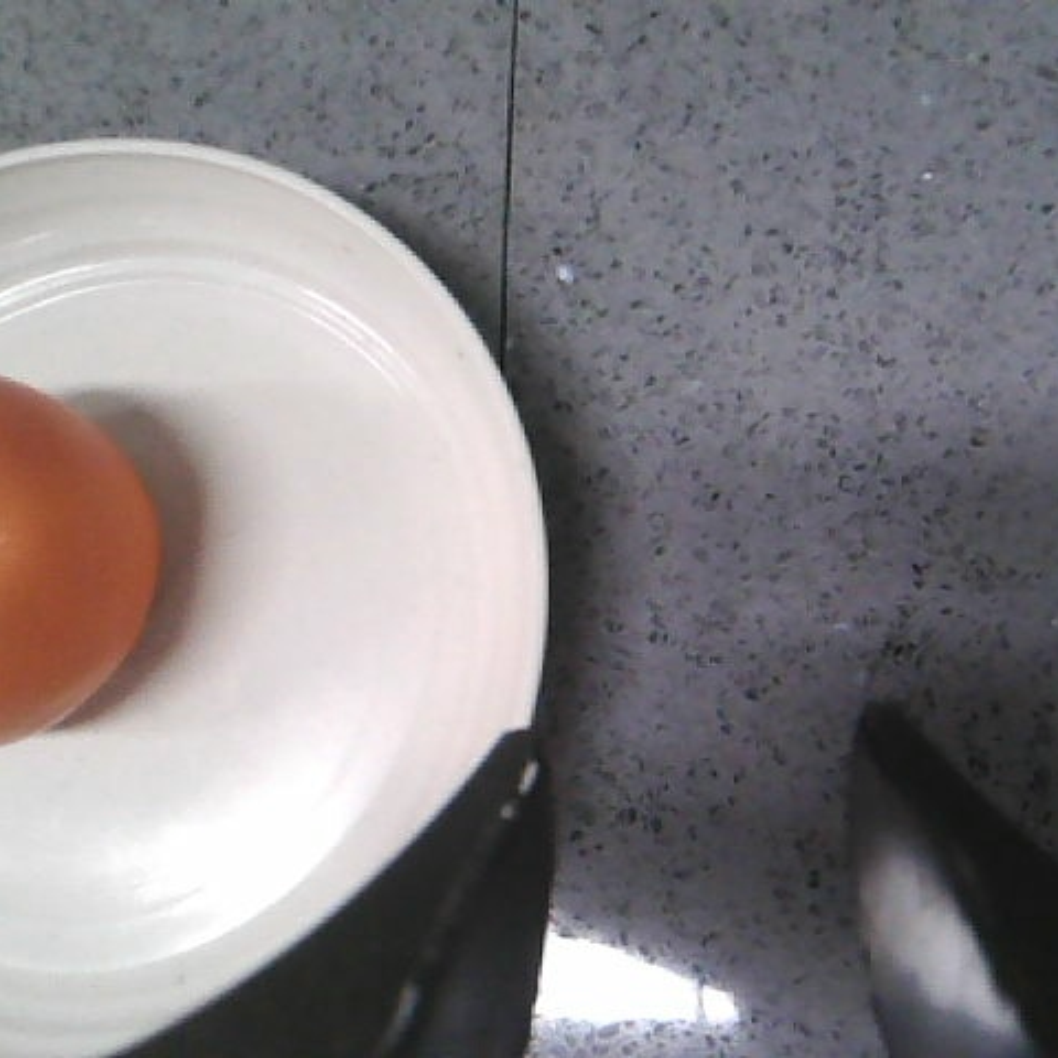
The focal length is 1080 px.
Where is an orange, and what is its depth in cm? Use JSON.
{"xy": [60, 583], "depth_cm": 19.3}
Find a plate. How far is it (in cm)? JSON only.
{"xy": [371, 554], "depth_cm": 23.1}
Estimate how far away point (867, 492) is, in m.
0.23
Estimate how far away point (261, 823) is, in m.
0.22
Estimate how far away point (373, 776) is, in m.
0.22
